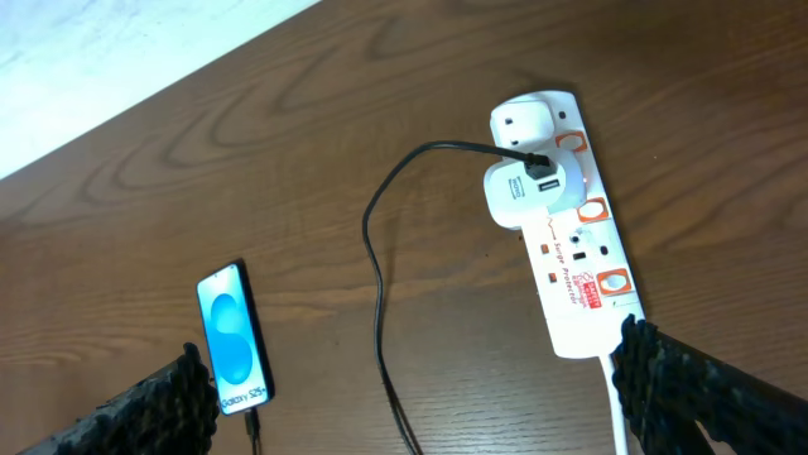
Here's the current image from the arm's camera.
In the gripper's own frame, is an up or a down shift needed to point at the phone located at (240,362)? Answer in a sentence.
In the end effector's frame, the vertical direction toward the phone located at (240,362) is down.

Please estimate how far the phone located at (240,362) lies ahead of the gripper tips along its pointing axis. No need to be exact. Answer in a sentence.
The fingertips would come level with the phone located at (240,362) after a forward move of 11 in.

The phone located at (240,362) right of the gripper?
no

